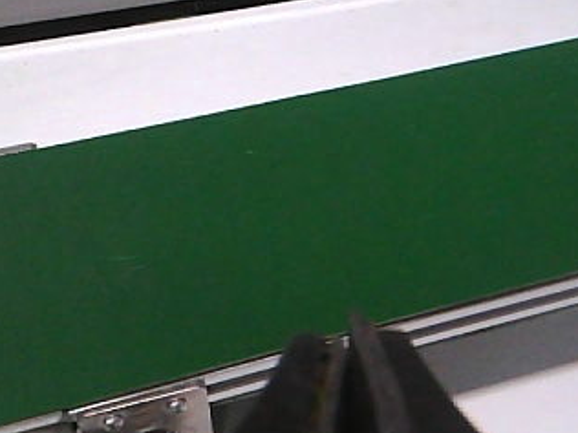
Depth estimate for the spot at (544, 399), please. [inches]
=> Depth: 16.4 inches.
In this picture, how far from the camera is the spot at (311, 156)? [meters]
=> 0.435 meters or so.
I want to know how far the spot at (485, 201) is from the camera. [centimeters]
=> 40.9 centimeters from the camera.
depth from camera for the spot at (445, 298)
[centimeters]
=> 37.4 centimeters.
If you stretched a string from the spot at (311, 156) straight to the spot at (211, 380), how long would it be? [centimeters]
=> That's roughly 12.8 centimeters.
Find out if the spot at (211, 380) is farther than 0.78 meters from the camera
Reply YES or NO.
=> NO.
